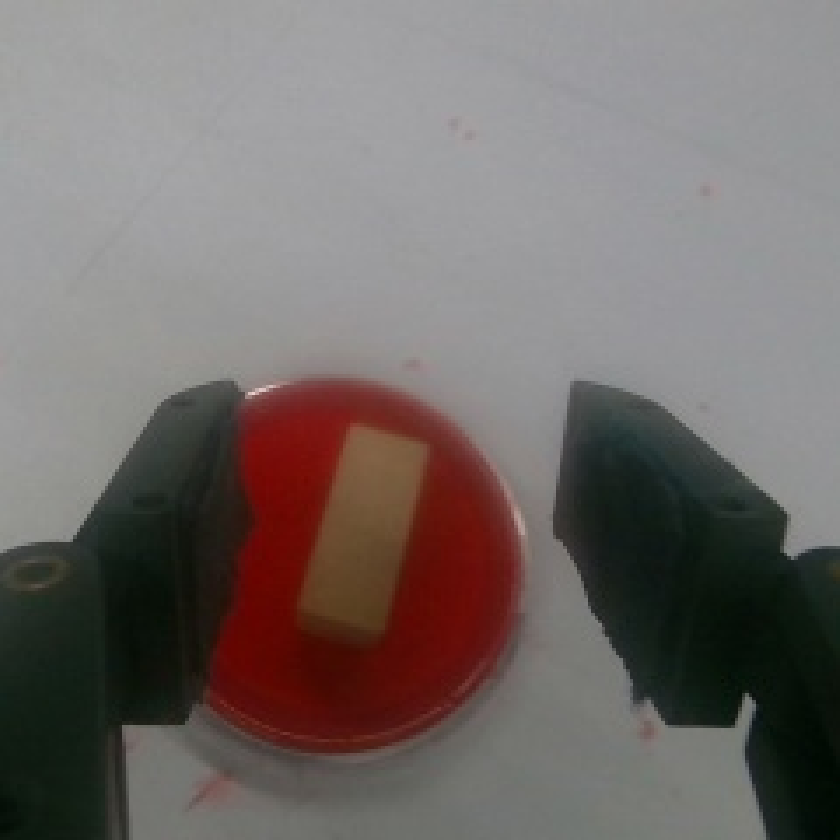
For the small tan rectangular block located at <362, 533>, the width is 1.4 centimeters.
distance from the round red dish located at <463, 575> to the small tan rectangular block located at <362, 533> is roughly 3.1 centimeters
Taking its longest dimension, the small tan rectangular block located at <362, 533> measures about 3.8 centimeters.
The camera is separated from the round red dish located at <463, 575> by 15.1 centimeters.
